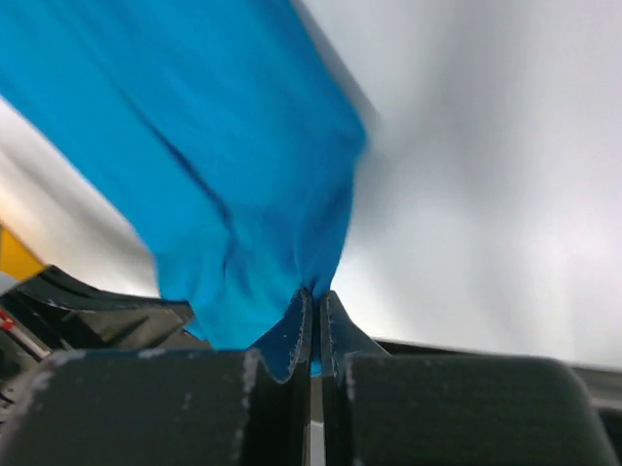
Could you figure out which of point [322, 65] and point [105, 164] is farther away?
Point [105, 164].
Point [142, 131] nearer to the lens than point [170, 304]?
Yes.
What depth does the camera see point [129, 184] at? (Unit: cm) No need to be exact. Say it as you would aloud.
Twenty-nine centimetres.
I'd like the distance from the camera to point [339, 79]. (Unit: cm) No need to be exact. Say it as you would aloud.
Seventeen centimetres.
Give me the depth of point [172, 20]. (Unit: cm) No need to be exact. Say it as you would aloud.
Eighteen centimetres.
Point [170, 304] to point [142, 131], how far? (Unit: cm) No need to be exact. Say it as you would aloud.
Fifteen centimetres.
